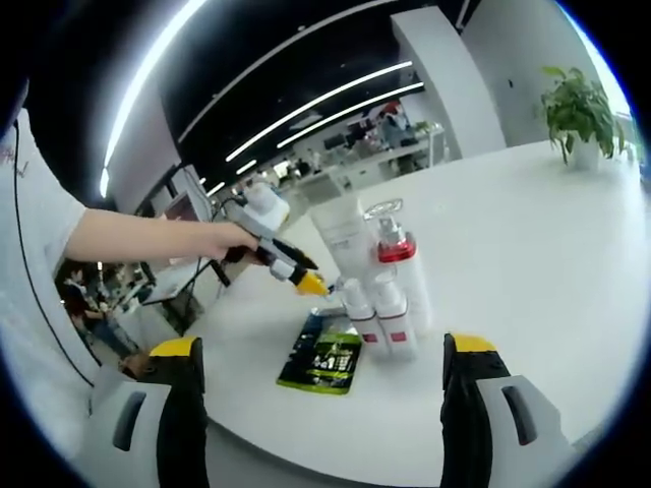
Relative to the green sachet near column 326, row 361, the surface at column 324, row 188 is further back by 1.9 meters.
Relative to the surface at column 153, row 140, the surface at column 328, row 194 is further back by 1.7 meters.
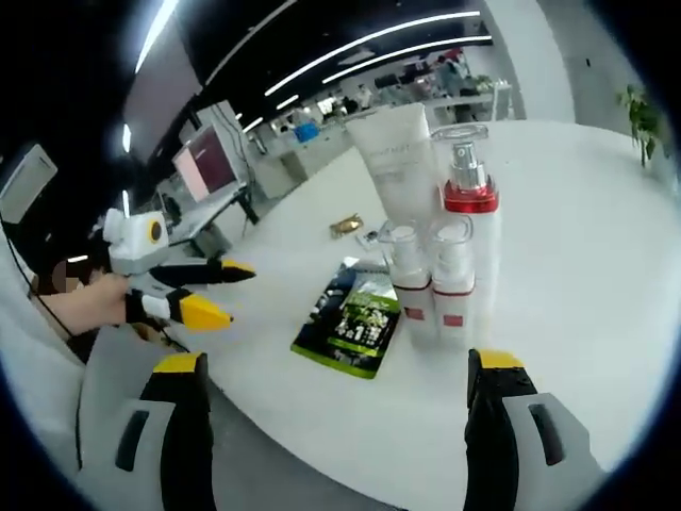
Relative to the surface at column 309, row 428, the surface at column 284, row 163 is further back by 3.2 meters.
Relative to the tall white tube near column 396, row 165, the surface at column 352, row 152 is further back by 0.9 meters.
